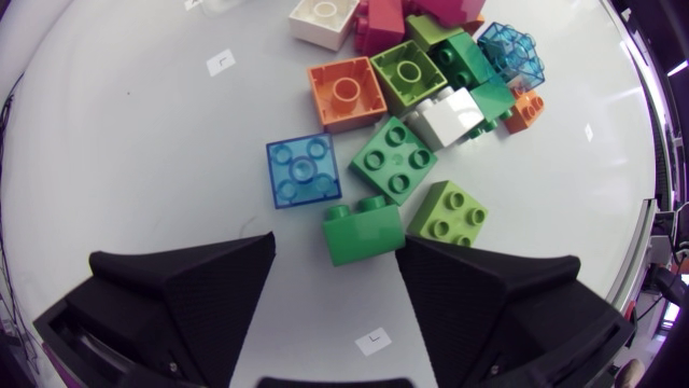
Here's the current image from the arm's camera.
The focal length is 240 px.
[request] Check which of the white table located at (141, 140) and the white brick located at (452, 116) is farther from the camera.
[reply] the white table
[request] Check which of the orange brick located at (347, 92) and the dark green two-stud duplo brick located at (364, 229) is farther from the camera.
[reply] the orange brick
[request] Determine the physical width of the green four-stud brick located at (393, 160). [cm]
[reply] 3.2 centimetres
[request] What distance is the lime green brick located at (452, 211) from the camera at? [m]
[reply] 0.112 metres
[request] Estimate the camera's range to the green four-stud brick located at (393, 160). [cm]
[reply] 11.2 centimetres
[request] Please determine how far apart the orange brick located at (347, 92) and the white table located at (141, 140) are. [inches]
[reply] 5.5 inches
